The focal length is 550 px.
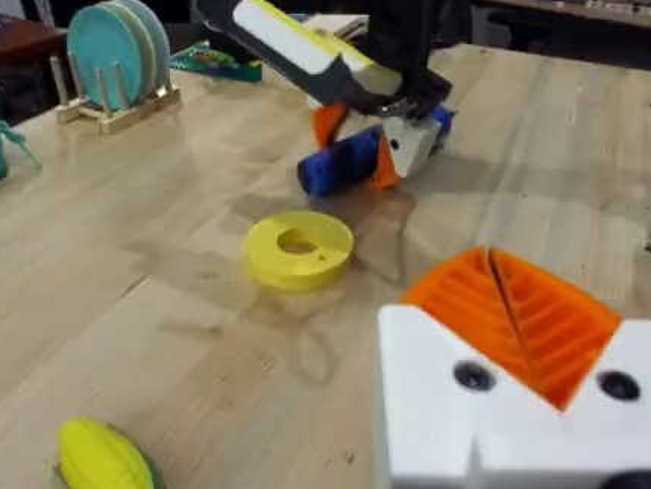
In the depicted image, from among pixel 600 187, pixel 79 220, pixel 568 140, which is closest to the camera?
pixel 79 220

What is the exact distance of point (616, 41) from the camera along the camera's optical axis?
1828mm

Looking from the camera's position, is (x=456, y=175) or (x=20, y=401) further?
(x=456, y=175)

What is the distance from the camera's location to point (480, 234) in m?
0.49

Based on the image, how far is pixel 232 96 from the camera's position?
2.450 ft

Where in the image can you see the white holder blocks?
(639, 406)

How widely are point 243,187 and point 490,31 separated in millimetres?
1915

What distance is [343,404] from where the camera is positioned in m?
0.34

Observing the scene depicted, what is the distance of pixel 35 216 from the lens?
519 mm

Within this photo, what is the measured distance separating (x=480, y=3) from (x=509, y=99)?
155.0 cm

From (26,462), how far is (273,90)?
0.57 meters

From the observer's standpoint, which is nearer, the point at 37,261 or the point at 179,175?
the point at 37,261

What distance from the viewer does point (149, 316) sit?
0.41 m

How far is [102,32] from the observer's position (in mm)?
649

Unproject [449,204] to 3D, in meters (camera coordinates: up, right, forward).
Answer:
(0.039, 0.121, 0.530)

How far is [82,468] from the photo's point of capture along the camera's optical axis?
0.936 ft

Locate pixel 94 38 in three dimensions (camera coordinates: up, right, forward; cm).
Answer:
(24.1, -26.9, 65.9)

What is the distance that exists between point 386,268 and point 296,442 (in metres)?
0.17
